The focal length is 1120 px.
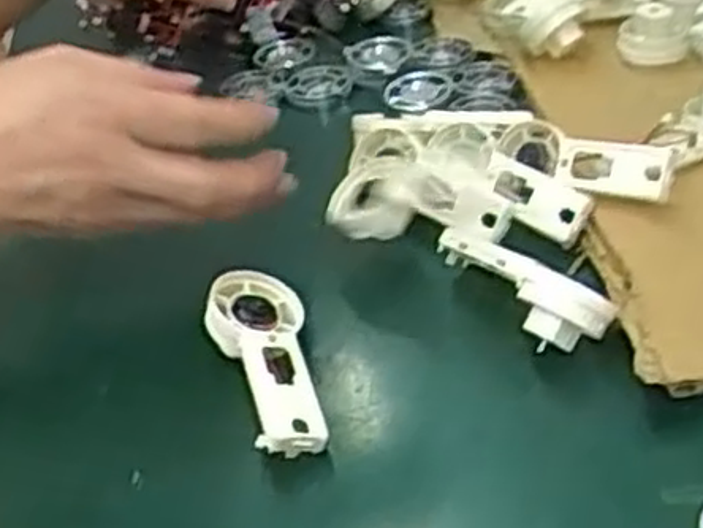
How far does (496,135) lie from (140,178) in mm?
177

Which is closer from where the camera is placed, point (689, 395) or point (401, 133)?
point (689, 395)

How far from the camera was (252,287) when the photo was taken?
47.9cm

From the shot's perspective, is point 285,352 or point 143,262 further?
point 143,262

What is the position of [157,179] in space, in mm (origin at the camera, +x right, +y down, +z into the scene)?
(-80, -35, 467)

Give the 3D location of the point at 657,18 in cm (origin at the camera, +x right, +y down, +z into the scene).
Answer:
(16.1, -12.9, 58.8)

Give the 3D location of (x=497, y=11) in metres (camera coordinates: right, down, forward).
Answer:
(0.084, -0.144, 0.641)

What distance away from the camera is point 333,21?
721 mm

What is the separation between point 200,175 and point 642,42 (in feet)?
0.862

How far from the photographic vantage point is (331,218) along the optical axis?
1.640 feet

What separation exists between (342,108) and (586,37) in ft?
0.470

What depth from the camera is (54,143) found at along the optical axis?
45.9 cm

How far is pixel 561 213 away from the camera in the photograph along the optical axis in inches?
19.42

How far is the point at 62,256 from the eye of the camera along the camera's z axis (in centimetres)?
54.5

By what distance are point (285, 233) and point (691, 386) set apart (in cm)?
20.8

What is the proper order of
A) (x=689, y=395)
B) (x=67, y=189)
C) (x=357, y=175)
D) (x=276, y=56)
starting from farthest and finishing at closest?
1. (x=276, y=56)
2. (x=357, y=175)
3. (x=67, y=189)
4. (x=689, y=395)

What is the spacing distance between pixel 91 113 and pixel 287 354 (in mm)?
126

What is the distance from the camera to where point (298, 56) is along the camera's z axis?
2.234 feet

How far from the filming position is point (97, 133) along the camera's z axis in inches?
18.09

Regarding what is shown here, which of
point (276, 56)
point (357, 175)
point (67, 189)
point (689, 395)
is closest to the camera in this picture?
point (689, 395)

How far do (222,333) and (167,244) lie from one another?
0.307 feet

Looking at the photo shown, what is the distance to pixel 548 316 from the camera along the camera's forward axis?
43.4 centimetres
